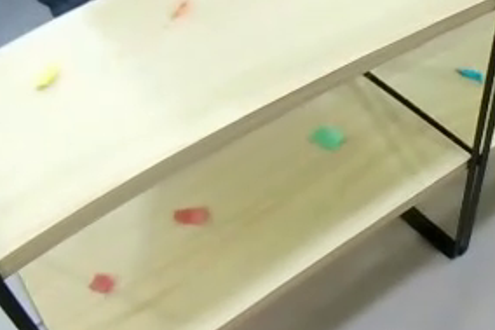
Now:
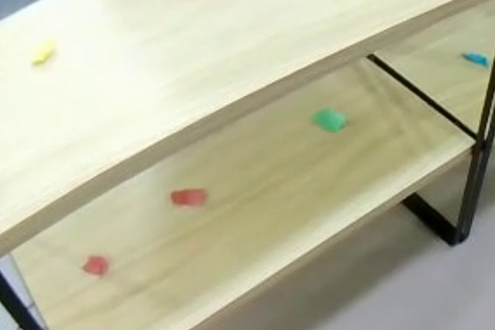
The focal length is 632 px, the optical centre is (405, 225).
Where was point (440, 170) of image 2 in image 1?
[436, 184]
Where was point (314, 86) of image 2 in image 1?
[312, 104]
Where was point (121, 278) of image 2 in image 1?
[126, 296]
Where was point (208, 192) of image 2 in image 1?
[210, 211]
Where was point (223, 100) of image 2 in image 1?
[223, 121]
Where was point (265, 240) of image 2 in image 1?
[267, 256]
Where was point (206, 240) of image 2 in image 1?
[209, 257]
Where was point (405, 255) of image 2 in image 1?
[406, 269]
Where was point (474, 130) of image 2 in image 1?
[470, 144]
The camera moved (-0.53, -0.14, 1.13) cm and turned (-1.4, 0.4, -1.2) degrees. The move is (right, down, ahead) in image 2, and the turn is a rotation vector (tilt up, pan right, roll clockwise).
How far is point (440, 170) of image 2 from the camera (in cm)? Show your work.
Match in image 1: (436, 184)
Lens distortion: small
Corrected for the turn = (436, 184) rotated by (1.4, -0.4, 1.2) degrees = (433, 169)
Disparity in x = 433 - 440 = -7 px, too small to triangulate
Estimated depth ~ 56.3 cm
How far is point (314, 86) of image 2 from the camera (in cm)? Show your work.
Match in image 1: (312, 104)
Lens distortion: small
Corrected for the turn = (312, 104) rotated by (1.4, -0.4, 1.2) degrees = (310, 86)
Disparity in x = 310 - 314 = -4 px, too small to triangulate
Estimated depth ~ 61.2 cm
